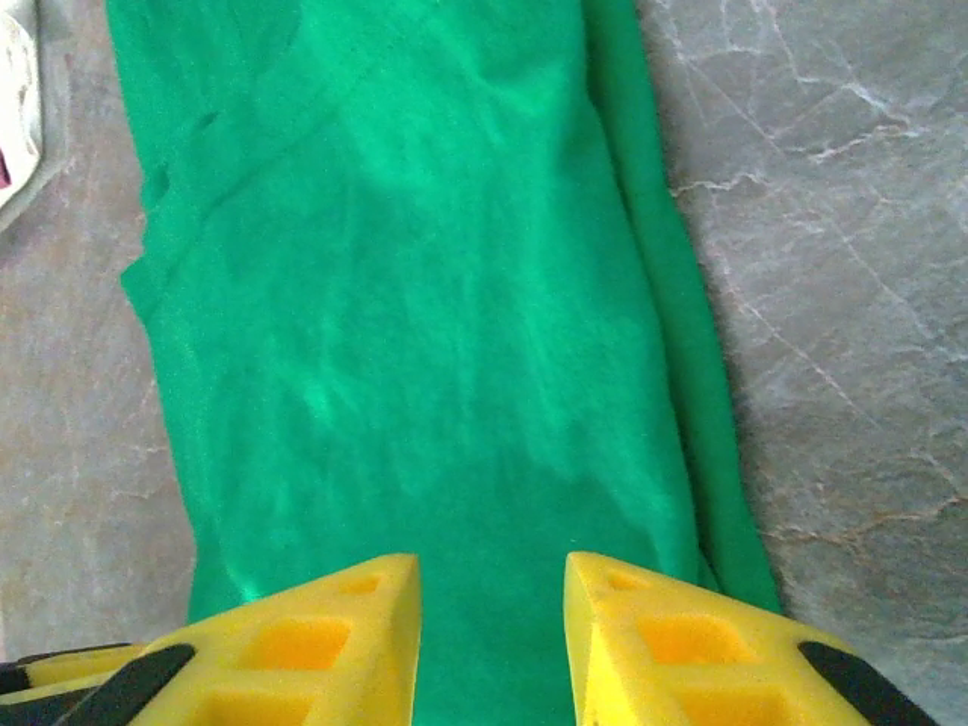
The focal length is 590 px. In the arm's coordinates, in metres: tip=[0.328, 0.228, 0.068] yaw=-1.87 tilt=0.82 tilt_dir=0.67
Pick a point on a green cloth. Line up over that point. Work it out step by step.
Green cloth: at (415, 286)
Spot straight below the gripper: (616, 523)
Offset right in the image ≈ -0.058 m
Offset up in the image ≈ 0.052 m
Image right, in the arm's axes = (cos(yaw), sin(yaw)) = (cos(-1.87), sin(-1.87)) = (-0.295, -0.956)
Image up, in the arm's axes = (-sin(yaw), cos(yaw)) = (0.956, -0.295)
Move = offset right × image right + offset up × image up = -0.058 × (-0.295, -0.956) + 0.052 × (0.956, -0.295) = (0.067, 0.040) m
Goal = tip + move = (0.328, 0.228) + (0.067, 0.040) = (0.395, 0.268) m
Length of the move = √(0.067² + 0.040²) = 0.078 m
Lined up to begin with (within 0.02 m)? 0.078 ≥ 0.02, so no
